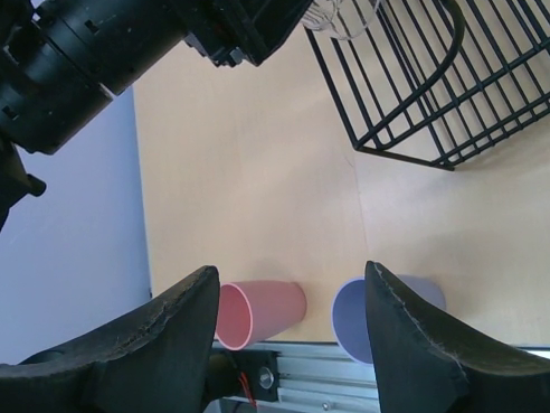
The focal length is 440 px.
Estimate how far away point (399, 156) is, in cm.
35.8
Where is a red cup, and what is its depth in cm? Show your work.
Pixel: (257, 310)
Endpoints: (261, 281), (261, 340)
Span in the image = 340 - 281 = 59 px
Actual span ≈ 6.8 cm
Depth = focal length * actual span / span in the image = 440 * 6.8 / 59 = 50.7 cm
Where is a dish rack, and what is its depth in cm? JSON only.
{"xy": [486, 37], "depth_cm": 40.5}
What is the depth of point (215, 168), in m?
0.70
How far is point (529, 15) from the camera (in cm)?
34.5
